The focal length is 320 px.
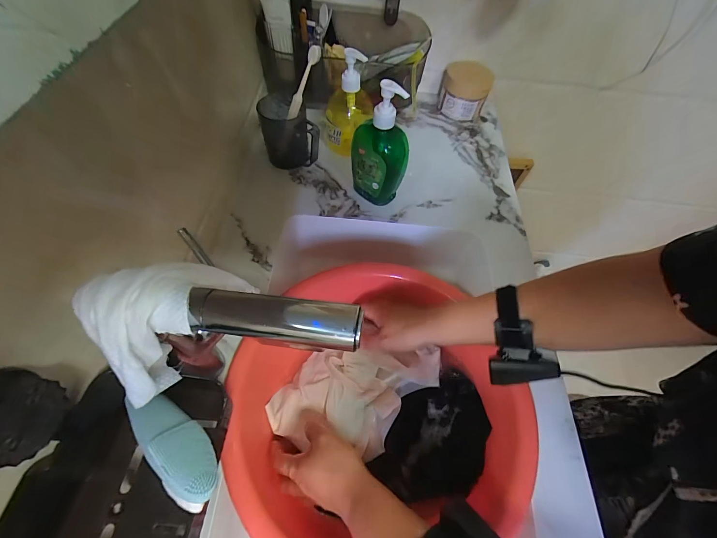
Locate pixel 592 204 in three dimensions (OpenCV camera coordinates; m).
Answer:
(0.705, -0.193, 0.951)

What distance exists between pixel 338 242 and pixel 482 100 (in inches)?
16.24

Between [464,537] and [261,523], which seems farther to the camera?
[261,523]

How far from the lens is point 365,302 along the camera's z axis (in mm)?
471

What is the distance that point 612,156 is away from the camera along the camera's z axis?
0.830 m

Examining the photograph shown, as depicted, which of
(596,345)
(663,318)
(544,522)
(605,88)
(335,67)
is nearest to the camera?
(663,318)

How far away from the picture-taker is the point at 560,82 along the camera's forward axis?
671 mm

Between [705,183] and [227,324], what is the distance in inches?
49.25

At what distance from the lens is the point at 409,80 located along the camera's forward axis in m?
0.610

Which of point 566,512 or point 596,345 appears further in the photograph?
point 566,512

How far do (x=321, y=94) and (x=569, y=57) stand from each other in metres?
0.500

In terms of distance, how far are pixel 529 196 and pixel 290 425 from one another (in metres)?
0.894

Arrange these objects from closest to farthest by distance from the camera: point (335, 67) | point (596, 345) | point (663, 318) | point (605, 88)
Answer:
point (663, 318)
point (596, 345)
point (335, 67)
point (605, 88)

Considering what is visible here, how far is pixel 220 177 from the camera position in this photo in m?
0.564

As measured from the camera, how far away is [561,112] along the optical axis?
2.379ft

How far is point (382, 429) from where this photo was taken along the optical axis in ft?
1.396

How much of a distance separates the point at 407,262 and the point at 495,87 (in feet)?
1.413

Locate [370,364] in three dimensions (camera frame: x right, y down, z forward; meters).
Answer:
(0.018, 0.138, 0.459)

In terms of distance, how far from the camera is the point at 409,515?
0.874 feet

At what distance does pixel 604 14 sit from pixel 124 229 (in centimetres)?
97.4

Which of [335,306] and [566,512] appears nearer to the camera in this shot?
[335,306]

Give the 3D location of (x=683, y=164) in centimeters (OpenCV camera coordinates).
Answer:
(86.3, -27.7, 84.0)

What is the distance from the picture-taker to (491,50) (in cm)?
65.0
